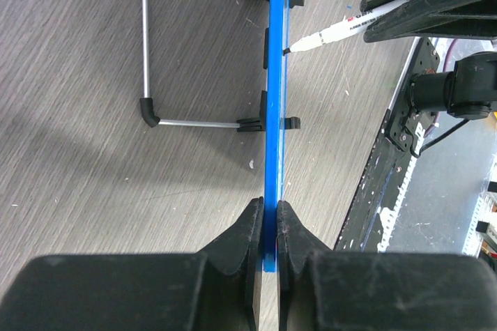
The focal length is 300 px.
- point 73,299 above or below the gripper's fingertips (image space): below
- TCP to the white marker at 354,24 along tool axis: 10.0cm
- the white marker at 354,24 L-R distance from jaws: right 5.2cm
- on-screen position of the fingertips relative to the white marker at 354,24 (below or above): below
